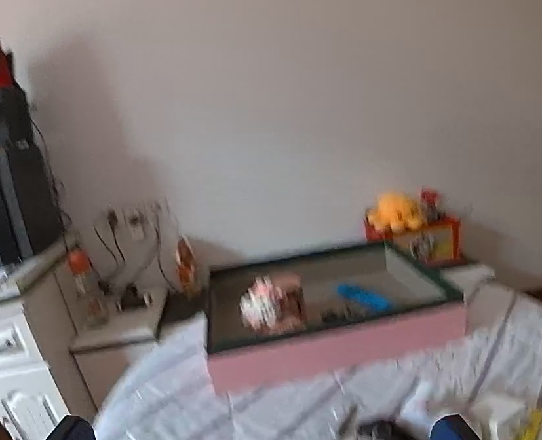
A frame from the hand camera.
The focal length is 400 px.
Query: Less than 0.6 meters from the camera: is that where the surface at (243, 385) is?
Result: Yes
Query: Work out how far the surface at (247, 374) is from the camera's viewpoint. I need it in metres. Roughly is fine. Answer in a sentence.
Result: That's 0.4 meters.
Query: Need depth of the surface at (51, 108) from the camera. I need it in metres. Roughly is fine. Tell me briefly.
Result: Roughly 1.3 meters from the viewpoint.
Query: Depth to the surface at (50, 54), please. I need it in metres. Roughly is fine. Answer in a sentence.
Result: It's roughly 1.3 meters from the lens.
Query: Measure the surface at (51, 108) to the surface at (240, 353), straight line. I need it in metres. Roughly is fine. Tell me briefly.
Result: Looks like 1.4 meters.
Query: how far is it the surface at (247, 374) to the surface at (166, 218)
I need it in metres. Roughly is fine. Tell me briefly.
Result: Somewhere around 1.2 meters.
